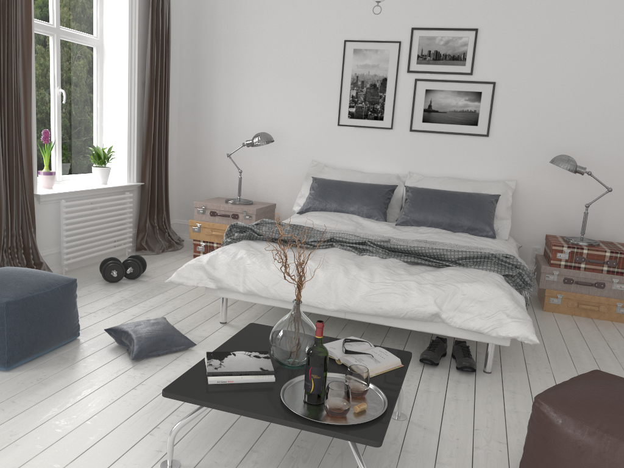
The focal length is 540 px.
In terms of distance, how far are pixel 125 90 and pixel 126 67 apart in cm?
21

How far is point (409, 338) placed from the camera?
3543 mm

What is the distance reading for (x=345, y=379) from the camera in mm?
2022

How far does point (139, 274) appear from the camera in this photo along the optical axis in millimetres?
4392

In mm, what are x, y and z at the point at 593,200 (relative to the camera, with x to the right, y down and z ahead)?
(2260, -271, 4334)

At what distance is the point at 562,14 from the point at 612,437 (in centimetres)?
398

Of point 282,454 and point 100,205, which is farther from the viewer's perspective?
point 100,205

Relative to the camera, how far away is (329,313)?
10.6ft

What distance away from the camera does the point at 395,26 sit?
5.05 meters

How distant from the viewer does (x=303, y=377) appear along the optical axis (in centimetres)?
214

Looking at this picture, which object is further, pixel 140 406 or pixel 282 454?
pixel 140 406

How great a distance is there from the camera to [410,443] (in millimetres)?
2312

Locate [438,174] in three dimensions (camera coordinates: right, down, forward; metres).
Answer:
(1.20, -0.56, 5.14)

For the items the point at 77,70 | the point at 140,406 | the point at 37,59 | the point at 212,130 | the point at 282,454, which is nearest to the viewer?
the point at 282,454

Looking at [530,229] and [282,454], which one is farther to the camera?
[530,229]

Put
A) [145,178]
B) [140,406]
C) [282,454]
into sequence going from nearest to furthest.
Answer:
1. [282,454]
2. [140,406]
3. [145,178]

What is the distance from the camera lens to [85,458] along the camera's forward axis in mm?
2051

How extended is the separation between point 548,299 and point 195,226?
126 inches

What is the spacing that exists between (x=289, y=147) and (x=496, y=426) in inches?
145

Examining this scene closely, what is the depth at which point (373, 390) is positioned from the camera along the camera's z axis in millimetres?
2085

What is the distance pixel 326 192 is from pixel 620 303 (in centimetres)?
252

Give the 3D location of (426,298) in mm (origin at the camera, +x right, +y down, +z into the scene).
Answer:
(627, 353, 2965)

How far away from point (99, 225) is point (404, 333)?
2782 millimetres
